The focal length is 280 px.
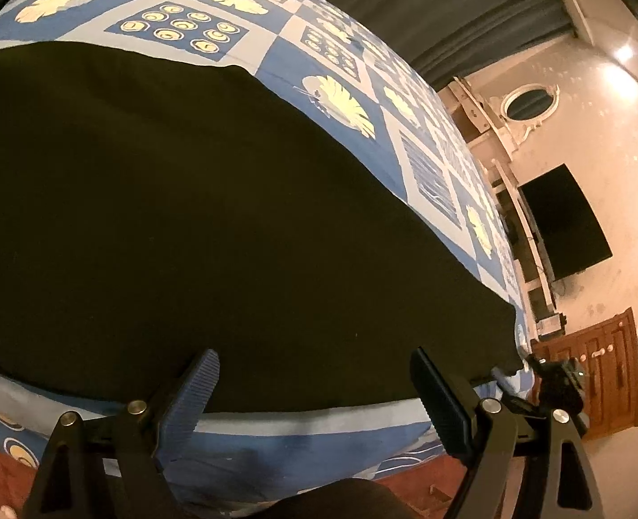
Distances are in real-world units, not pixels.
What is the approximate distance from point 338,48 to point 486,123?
1995mm

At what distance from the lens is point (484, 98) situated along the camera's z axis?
7.079ft

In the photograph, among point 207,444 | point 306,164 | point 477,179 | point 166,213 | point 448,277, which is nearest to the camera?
point 207,444

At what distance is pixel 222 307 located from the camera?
11.9 cm

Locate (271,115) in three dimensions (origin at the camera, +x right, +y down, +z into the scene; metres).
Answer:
(-0.037, -0.115, 0.196)

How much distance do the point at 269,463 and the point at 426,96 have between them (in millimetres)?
1223

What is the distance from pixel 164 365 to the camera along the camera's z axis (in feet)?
0.301

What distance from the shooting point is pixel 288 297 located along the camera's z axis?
14.5cm

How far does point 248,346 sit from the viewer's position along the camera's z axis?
4.63 inches

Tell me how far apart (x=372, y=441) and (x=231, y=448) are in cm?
9.7

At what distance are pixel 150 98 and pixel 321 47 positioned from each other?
410 mm

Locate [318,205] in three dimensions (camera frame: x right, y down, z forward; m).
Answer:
(0.000, -0.038, 0.194)

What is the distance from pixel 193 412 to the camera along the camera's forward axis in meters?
0.073

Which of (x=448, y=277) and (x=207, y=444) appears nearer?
(x=207, y=444)

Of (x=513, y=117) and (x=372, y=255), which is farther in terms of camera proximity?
(x=513, y=117)

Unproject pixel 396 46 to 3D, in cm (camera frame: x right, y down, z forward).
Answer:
(75.8, -209.9, 202.7)

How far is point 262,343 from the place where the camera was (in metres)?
0.122

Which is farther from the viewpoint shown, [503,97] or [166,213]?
[503,97]

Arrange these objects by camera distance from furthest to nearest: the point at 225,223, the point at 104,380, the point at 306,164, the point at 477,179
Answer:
the point at 477,179, the point at 306,164, the point at 225,223, the point at 104,380

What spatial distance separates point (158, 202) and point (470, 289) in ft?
1.186

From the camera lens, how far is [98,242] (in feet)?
0.292

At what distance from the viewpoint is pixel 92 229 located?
89 mm

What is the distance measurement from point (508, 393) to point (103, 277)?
44.9 cm
